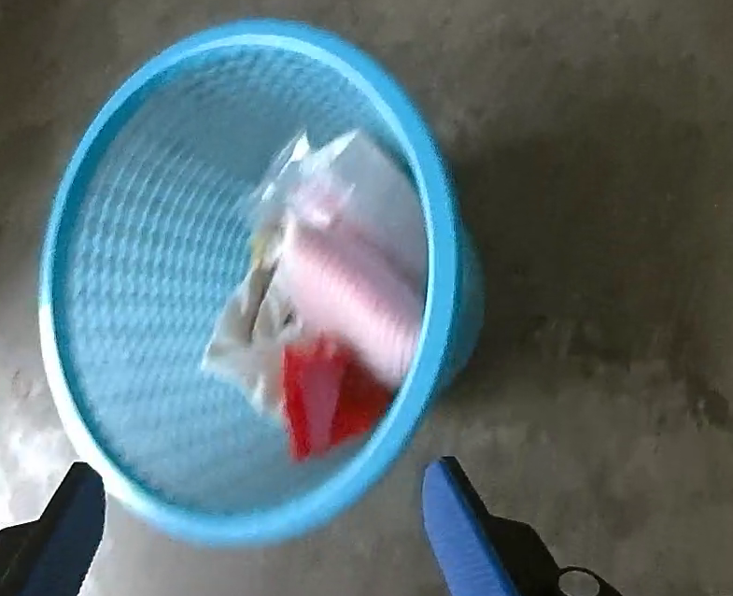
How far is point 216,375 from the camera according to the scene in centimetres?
37.5

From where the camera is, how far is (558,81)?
0.444 metres

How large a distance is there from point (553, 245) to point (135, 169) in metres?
0.311

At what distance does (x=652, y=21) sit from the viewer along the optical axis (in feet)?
1.343

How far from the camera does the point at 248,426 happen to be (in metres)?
0.360

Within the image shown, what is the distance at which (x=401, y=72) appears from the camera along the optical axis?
1.642 feet

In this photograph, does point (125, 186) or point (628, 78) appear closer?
point (125, 186)

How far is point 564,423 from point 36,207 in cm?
69.3

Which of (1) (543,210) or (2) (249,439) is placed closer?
(2) (249,439)

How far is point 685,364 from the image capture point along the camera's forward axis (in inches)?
15.51

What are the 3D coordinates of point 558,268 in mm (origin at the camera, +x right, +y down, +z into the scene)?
(152, -24, 437)

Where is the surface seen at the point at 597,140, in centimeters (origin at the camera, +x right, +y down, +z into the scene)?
(18.9, -12.6, 42.9)

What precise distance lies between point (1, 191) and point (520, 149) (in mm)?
737

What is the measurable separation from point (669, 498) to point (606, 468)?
2.37 inches

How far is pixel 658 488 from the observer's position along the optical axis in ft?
1.302

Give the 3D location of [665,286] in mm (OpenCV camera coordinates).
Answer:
(231, -12, 402)

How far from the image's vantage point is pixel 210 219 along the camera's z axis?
38.2cm

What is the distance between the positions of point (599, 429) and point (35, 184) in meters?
0.743

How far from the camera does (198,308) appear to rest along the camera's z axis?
38.7 centimetres

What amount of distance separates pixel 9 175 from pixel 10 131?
8.2cm

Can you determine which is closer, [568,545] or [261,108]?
[261,108]
